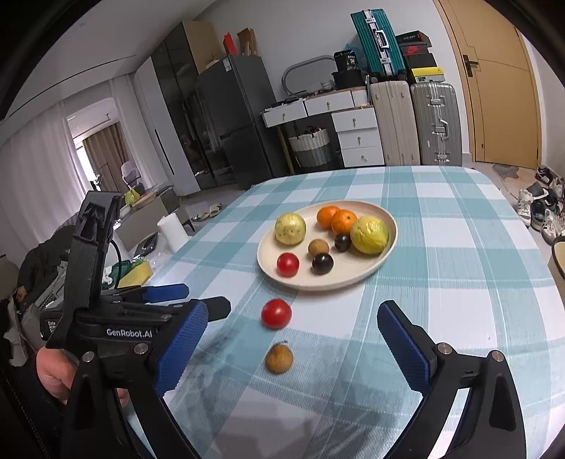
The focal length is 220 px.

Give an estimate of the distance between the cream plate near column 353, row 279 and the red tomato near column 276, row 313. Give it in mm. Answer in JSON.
{"estimate_mm": 92}
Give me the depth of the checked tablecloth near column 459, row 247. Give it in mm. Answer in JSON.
{"estimate_mm": 235}
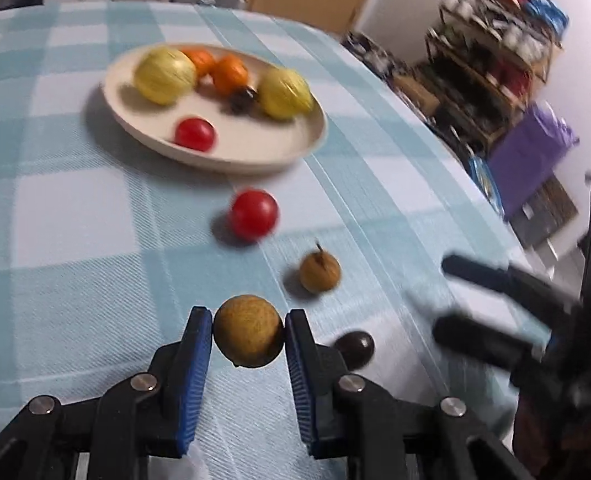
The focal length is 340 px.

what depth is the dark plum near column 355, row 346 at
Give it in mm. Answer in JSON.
{"estimate_mm": 202}
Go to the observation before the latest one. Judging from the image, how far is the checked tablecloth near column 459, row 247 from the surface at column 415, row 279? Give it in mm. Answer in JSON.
{"estimate_mm": 91}
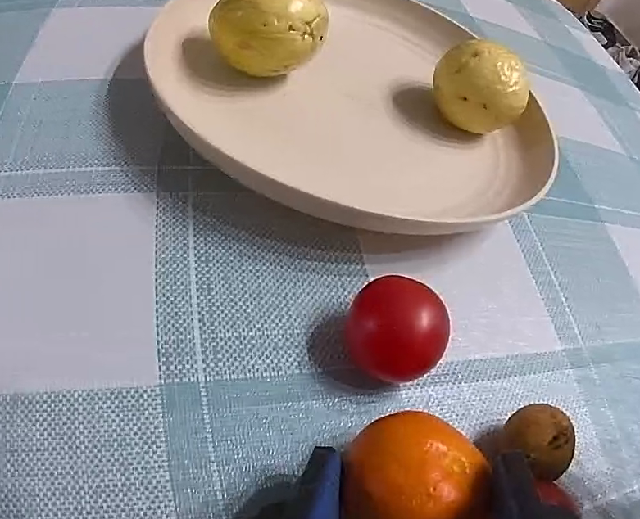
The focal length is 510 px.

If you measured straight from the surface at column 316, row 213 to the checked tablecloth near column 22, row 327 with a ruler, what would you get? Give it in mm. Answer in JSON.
{"estimate_mm": 118}
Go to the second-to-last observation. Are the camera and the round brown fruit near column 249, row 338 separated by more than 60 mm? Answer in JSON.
{"estimate": true}
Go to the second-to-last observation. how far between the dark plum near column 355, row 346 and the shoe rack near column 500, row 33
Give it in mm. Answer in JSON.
{"estimate_mm": 2035}
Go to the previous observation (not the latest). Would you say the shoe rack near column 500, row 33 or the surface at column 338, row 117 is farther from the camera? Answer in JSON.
{"estimate": "shoe rack near column 500, row 33"}
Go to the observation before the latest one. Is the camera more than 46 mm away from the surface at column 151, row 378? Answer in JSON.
{"estimate": true}
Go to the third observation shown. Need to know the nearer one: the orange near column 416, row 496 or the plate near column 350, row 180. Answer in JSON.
{"estimate": "orange"}
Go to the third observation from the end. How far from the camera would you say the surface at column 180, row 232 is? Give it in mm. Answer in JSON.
{"estimate_mm": 697}
